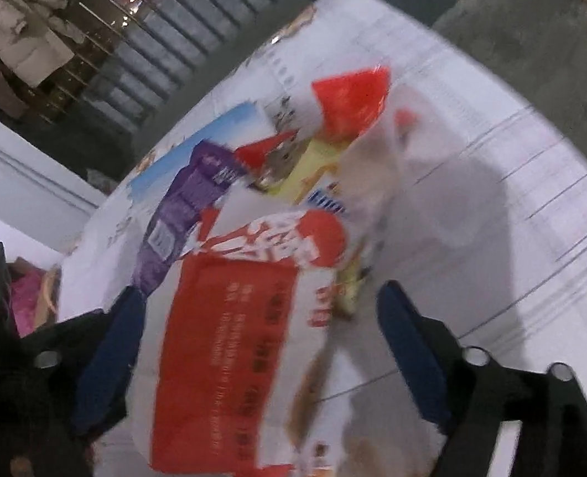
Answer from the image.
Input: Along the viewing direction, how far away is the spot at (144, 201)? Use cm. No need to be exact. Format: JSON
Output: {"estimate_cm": 32}
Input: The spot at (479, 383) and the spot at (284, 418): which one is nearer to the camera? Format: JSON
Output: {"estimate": "spot at (479, 383)"}
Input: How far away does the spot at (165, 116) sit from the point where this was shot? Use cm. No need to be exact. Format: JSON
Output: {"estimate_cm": 216}
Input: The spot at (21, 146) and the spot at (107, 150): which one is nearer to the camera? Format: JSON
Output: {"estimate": "spot at (21, 146)"}
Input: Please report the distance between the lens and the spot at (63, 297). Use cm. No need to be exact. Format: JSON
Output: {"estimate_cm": 53}
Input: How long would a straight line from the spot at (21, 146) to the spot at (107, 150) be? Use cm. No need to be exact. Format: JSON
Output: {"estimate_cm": 132}
